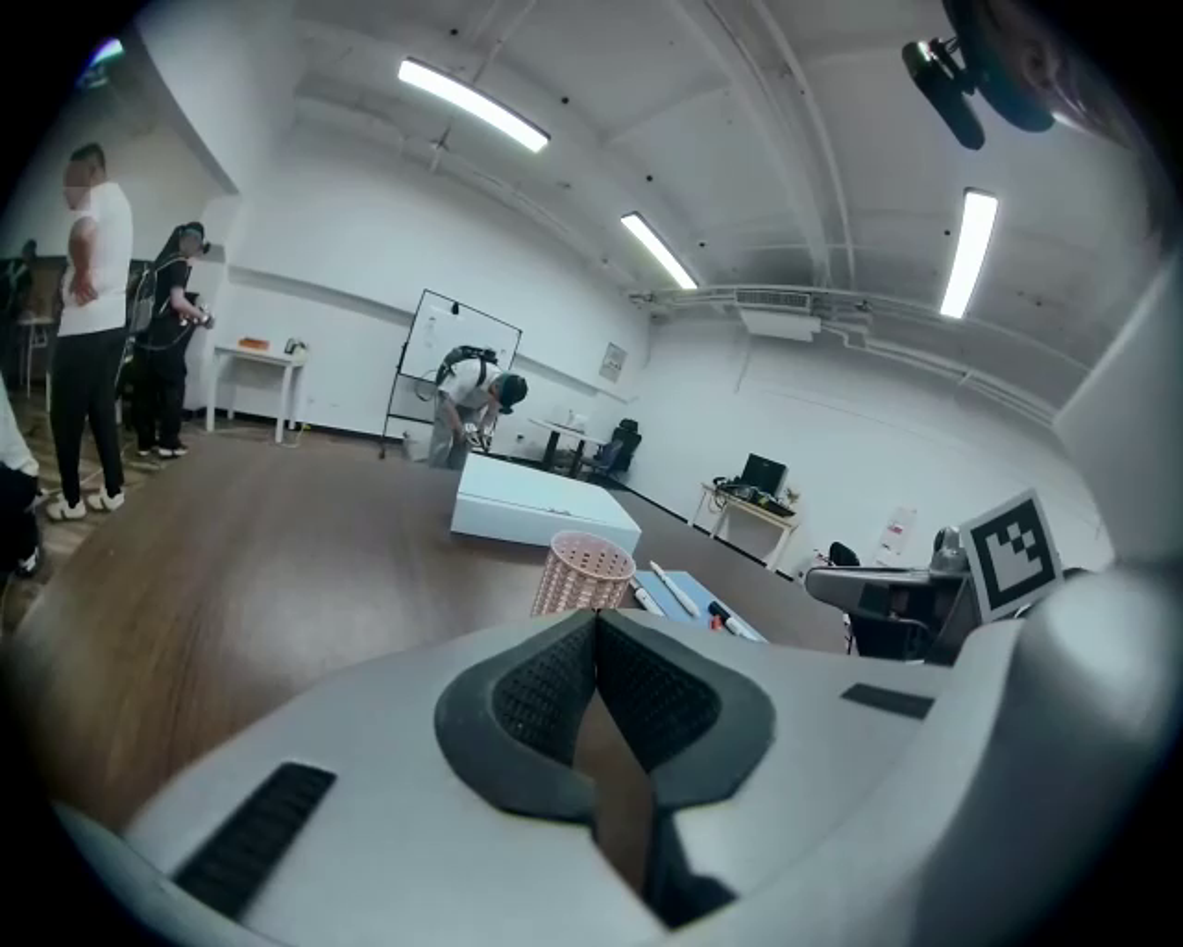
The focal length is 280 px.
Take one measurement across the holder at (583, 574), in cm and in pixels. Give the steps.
Actual span ~ 7.4 cm
Edges: (545, 569), (625, 592)
Span in pixels = sqrt((625 - 545)**2 + (592 - 569)**2) = 83 px
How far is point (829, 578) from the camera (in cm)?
17.0
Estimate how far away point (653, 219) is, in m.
2.468
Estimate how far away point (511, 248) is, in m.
2.706
